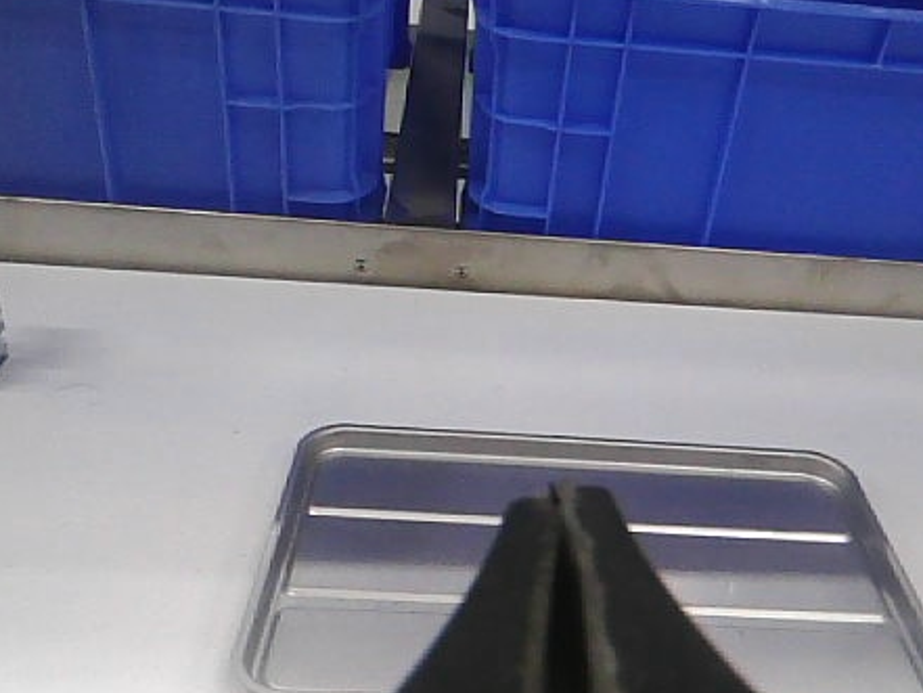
the tray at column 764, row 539 less than 70 centimeters from the end effector fingertips
Answer yes or no.
yes
